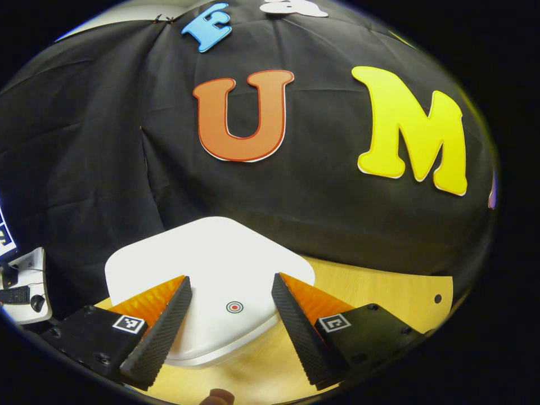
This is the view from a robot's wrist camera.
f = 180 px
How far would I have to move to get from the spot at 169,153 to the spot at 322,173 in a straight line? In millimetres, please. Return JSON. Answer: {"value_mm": 502}
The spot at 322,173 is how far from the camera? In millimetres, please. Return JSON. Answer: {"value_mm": 400}
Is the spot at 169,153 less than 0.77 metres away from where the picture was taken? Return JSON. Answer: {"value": true}
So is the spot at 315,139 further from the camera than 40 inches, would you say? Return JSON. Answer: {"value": false}
